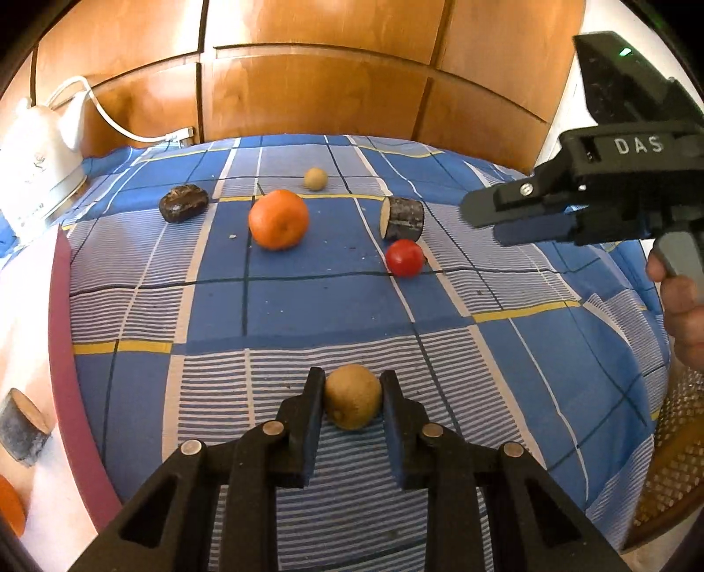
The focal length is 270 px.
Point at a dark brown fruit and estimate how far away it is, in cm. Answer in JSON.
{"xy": [184, 203], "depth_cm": 17.3}
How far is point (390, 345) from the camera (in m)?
0.14
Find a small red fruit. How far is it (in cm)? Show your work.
Location: (405, 258)
Edge pixels: (385, 258), (425, 258)
Span in pixels = 425 - 385 = 40 px
Actual span: about 2.6 cm
Depth = focal length * actual span / span in pixels = 270 * 2.6 / 40 = 17.6 cm
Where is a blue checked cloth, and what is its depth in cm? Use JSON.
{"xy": [308, 308], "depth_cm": 15.0}
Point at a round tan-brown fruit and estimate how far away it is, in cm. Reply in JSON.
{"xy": [352, 403], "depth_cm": 9.8}
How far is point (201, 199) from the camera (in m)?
0.18
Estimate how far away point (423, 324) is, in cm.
15.5
